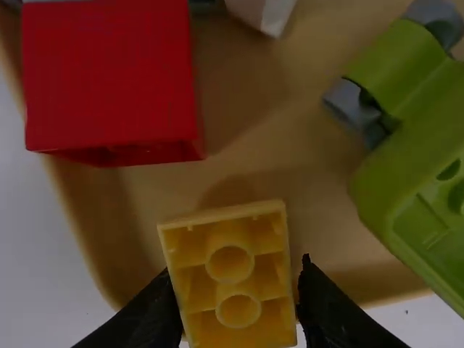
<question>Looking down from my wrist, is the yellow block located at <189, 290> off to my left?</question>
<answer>yep</answer>
